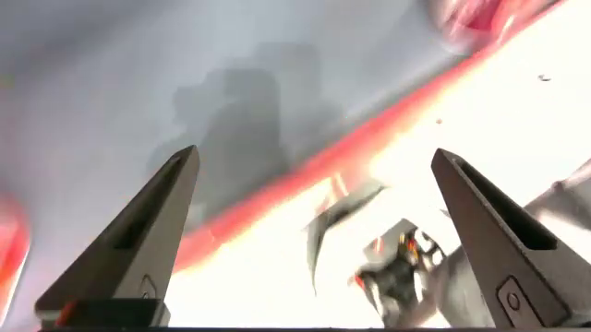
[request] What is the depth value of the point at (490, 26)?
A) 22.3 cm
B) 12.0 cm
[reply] A)
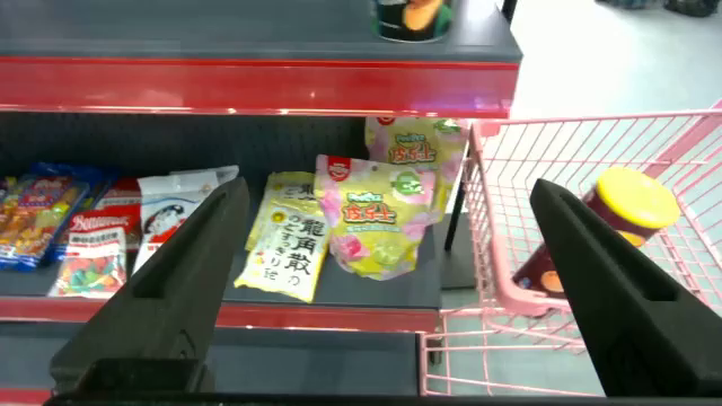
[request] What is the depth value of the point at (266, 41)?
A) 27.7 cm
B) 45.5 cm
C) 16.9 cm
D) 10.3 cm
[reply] A)
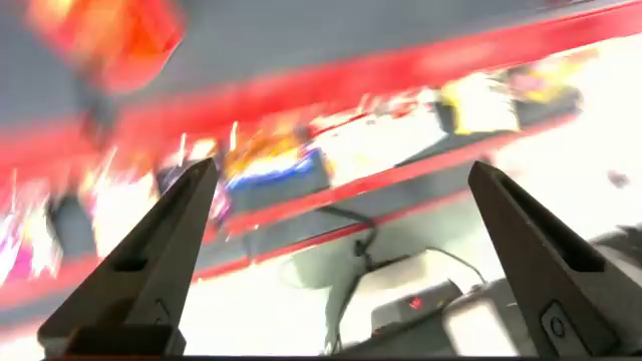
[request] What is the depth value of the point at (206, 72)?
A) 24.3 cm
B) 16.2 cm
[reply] A)
